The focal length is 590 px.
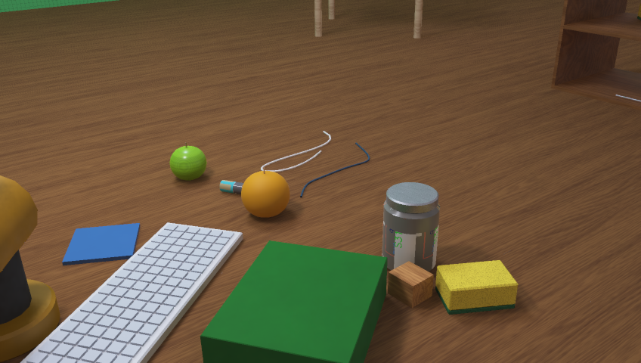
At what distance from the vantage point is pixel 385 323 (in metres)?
0.734

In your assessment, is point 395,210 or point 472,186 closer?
point 395,210

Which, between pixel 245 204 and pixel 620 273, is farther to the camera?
pixel 245 204

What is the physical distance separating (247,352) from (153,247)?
0.315 metres

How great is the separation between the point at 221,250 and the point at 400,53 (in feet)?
4.431

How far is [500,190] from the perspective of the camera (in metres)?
1.062

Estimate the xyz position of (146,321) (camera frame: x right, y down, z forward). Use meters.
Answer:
(-0.211, 0.170, 0.720)

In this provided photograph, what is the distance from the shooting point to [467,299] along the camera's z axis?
0.739 meters

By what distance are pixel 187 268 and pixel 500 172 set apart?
24.65 inches

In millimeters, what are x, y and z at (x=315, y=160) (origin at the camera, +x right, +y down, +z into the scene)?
(-10, -42, 1199)

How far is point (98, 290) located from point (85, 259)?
10.2 cm

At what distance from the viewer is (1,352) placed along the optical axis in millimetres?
673

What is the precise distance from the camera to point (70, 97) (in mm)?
1625

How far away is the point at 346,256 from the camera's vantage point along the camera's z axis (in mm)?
762

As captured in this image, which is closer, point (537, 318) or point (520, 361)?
point (520, 361)

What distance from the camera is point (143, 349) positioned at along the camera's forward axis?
677 mm

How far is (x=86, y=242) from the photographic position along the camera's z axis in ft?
2.983
